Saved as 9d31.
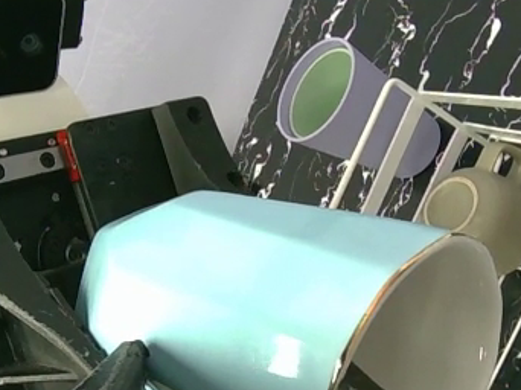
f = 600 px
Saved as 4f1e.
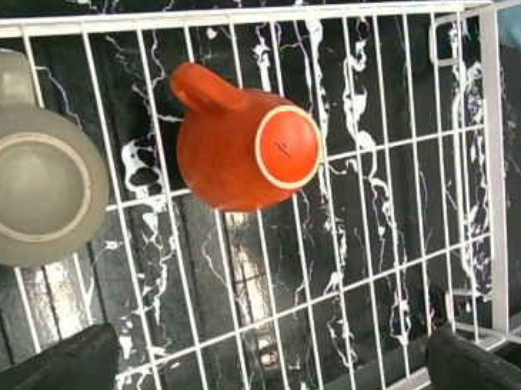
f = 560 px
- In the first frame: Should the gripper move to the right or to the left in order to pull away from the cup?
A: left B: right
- A
